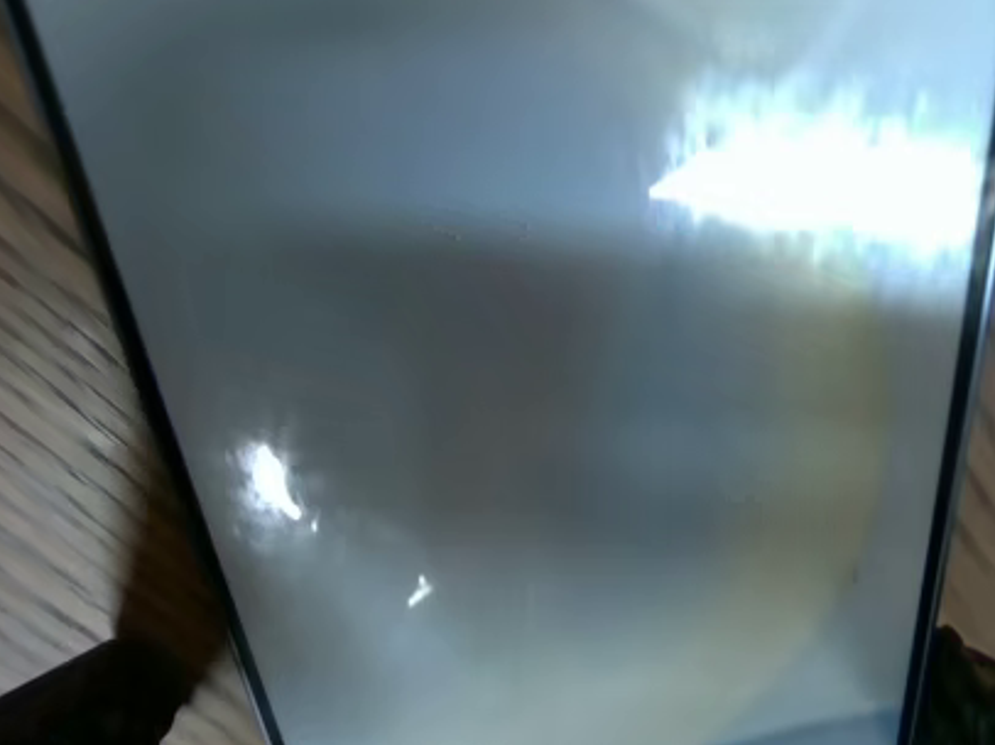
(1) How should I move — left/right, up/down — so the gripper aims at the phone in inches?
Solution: Right 0.0 in, then up 2.2 in
